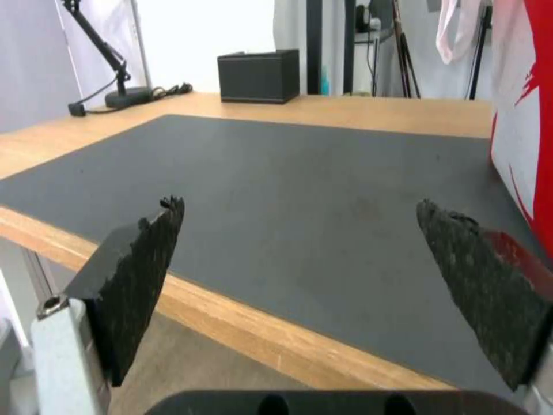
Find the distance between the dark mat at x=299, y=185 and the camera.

Approx. 37 centimetres

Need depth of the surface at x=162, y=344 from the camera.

Approx. 121 centimetres

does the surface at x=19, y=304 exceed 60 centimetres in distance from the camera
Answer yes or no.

Yes

